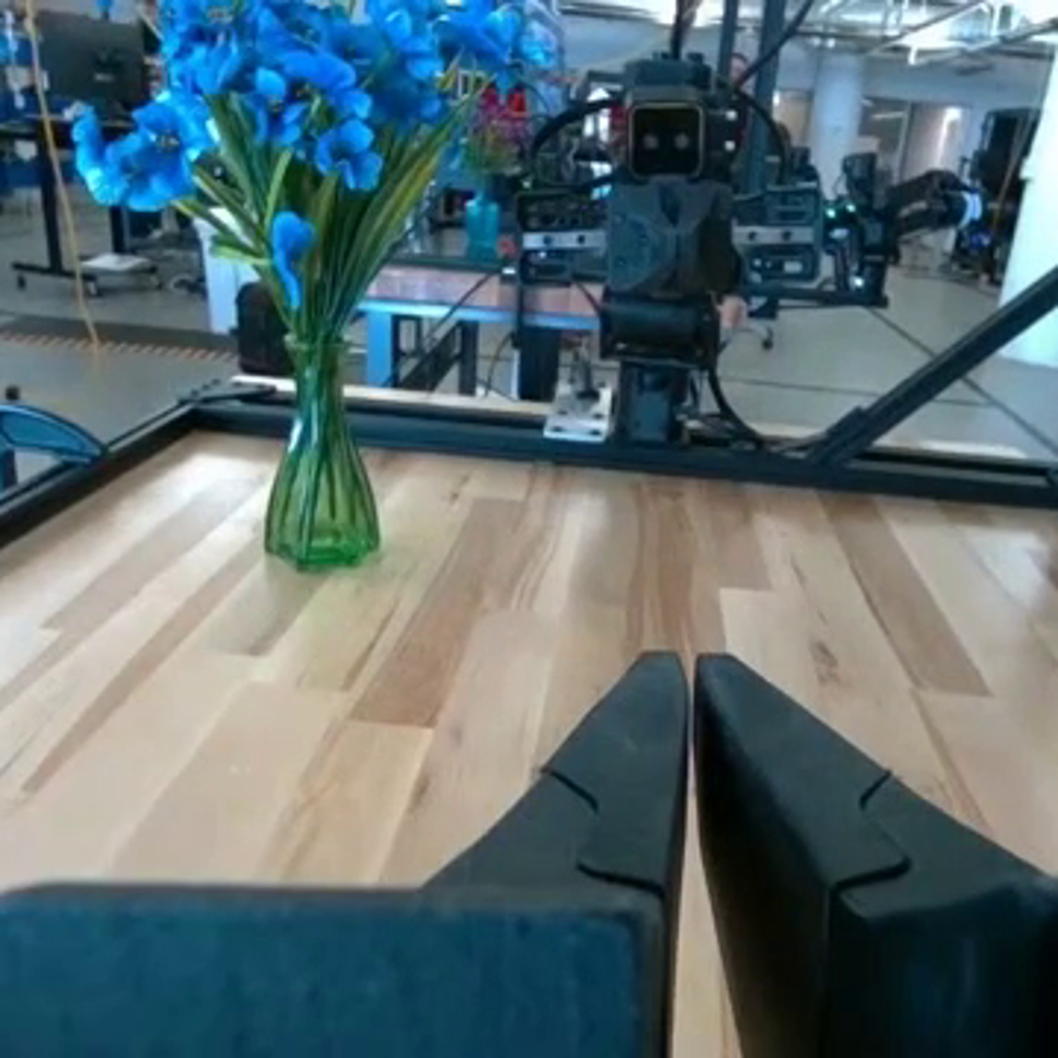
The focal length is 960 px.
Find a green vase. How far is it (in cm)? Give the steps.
Position in the image: (324, 524)
Endpoints: (321, 348), (321, 568)
Span in the image = 568 - 348 = 220 px
Physical span ~ 13.0 cm
Distance = focal length * physical span / span in the image = 960 * 13.0 / 220 = 56.7 cm
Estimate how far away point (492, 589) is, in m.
0.557
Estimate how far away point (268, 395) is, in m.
0.837
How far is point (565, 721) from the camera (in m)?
0.434
